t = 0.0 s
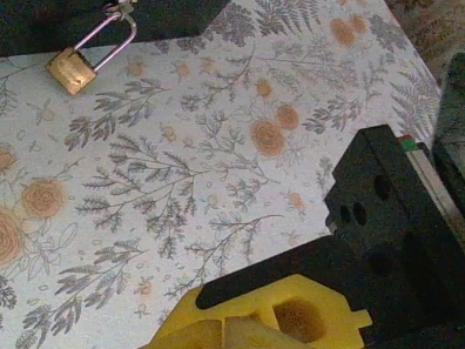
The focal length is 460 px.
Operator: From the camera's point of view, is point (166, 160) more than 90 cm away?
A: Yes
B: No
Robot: B
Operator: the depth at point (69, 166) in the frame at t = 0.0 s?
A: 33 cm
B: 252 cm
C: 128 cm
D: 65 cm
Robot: A
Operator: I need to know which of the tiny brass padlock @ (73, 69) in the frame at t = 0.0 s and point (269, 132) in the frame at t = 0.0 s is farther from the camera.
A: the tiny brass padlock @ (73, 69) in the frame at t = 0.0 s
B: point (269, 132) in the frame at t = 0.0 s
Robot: B
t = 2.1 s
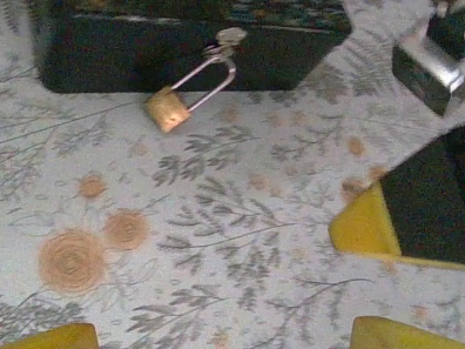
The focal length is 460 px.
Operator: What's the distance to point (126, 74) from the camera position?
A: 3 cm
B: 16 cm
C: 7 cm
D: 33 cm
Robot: D
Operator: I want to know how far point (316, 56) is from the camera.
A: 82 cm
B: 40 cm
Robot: B
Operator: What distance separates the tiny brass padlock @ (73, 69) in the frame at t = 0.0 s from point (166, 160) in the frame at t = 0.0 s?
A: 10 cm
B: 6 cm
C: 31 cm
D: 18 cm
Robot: A
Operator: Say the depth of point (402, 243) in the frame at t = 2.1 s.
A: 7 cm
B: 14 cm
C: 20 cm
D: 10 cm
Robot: C
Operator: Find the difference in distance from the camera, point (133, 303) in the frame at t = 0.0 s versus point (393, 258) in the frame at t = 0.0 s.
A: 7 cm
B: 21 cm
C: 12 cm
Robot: B
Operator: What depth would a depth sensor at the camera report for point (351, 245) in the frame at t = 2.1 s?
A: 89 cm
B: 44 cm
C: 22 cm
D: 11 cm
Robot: C
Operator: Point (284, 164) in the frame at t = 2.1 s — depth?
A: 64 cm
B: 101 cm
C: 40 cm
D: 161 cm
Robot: C
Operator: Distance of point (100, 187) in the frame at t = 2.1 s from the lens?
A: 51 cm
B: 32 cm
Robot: B
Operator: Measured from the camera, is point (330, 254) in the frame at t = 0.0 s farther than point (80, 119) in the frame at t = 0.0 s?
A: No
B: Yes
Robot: A
